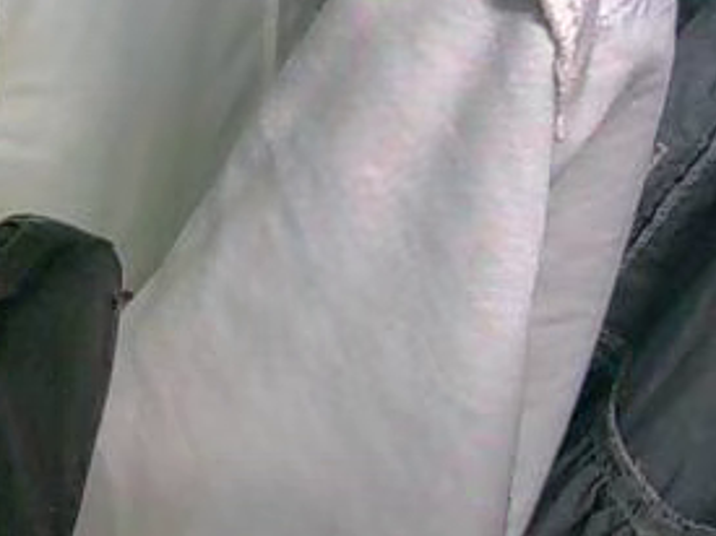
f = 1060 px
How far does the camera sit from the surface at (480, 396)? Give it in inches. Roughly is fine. 5 in
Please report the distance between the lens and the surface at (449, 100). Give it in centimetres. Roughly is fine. 13 cm
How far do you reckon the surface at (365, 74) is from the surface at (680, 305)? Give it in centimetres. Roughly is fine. 16 cm
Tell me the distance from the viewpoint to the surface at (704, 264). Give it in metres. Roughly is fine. 0.27 m
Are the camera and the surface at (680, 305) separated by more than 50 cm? no
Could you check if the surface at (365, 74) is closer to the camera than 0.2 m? yes
